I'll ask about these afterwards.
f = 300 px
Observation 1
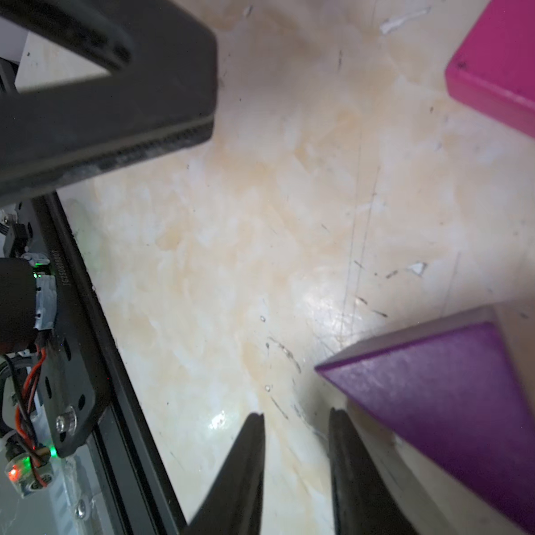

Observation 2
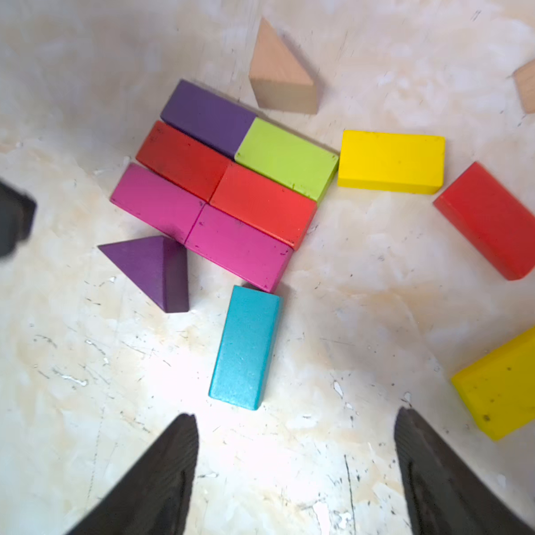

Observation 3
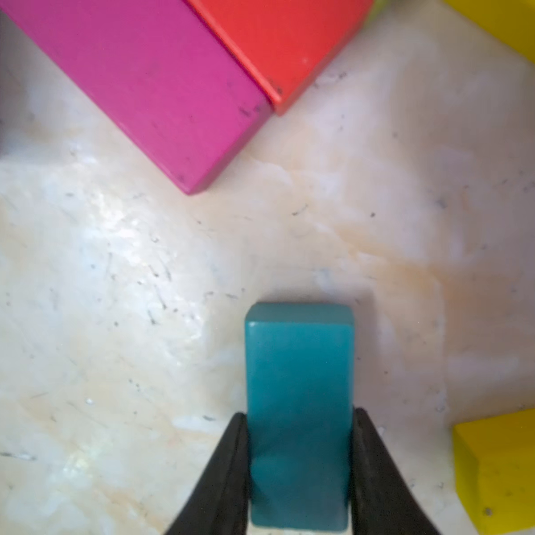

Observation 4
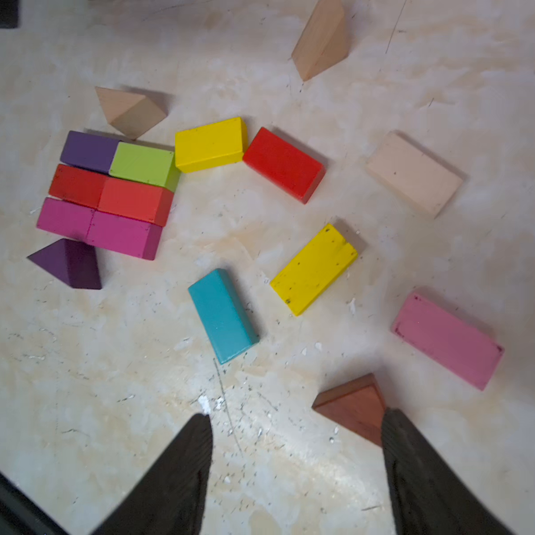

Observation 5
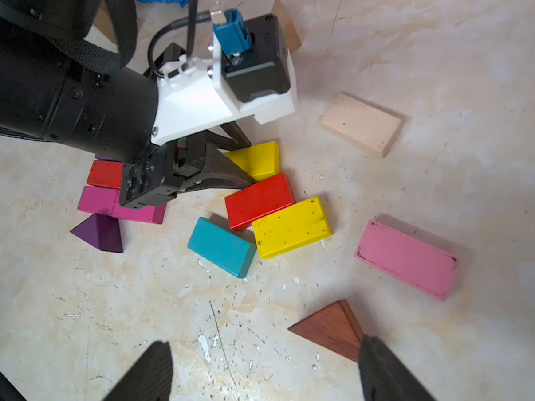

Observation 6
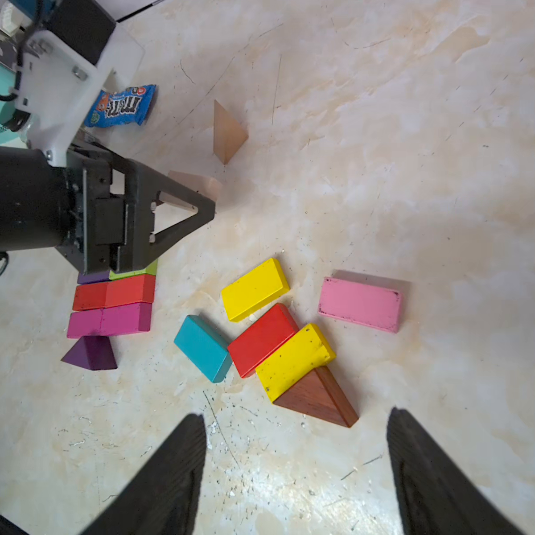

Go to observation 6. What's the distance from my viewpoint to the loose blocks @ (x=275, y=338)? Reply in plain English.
25.3cm, roughly.
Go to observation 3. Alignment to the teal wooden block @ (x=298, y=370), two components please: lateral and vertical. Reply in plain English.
0.0cm to the right and 2.5cm up, then it's aligned.
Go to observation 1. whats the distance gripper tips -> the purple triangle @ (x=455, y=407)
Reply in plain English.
Estimated at 5.3cm.
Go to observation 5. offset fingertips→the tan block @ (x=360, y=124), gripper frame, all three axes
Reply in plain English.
The tan block @ (x=360, y=124) is 7.9cm to the right, 1.9cm up and 18.3cm forward.
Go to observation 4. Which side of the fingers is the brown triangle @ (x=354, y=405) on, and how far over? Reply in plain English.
Should be 3.5cm to the right.
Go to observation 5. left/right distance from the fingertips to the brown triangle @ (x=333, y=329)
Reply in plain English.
It comes to 4.5cm to the right.
